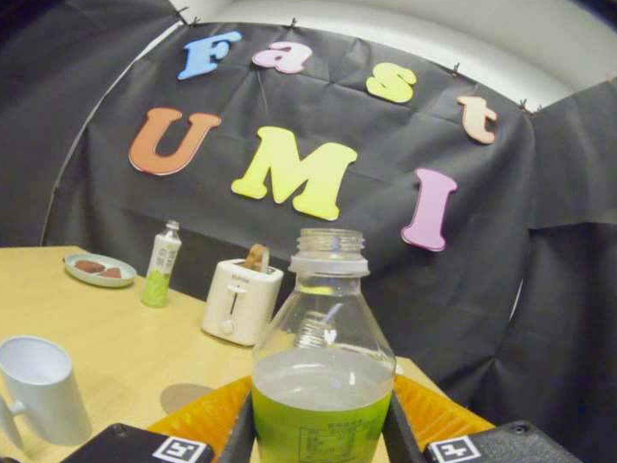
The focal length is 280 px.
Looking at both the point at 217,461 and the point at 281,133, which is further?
the point at 281,133

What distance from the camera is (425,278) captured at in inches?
31.70

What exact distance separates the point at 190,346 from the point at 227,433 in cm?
41.8

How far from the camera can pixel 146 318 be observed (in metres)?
0.473

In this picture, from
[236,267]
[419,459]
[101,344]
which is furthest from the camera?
[236,267]

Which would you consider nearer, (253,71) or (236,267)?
(236,267)

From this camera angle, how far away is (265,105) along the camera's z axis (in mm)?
887

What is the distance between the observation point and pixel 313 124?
88.3 cm

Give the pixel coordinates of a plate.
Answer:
(99, 270)

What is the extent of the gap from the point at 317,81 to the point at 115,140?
0.798 metres

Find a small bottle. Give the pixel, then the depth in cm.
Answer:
[160,265], 54.5 cm

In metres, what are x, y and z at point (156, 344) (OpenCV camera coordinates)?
(-0.262, 0.208, 0.383)

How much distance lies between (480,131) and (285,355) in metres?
1.183

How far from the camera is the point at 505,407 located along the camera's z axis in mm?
539

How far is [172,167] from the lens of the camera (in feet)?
2.700

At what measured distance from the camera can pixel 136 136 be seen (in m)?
0.827

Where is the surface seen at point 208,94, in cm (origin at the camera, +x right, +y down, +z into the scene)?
(-37.8, -60.6, 88.1)

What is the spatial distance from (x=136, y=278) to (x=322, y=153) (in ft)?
2.384

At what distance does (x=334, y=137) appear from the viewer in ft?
2.888

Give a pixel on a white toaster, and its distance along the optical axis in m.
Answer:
[241,301], 0.492 m
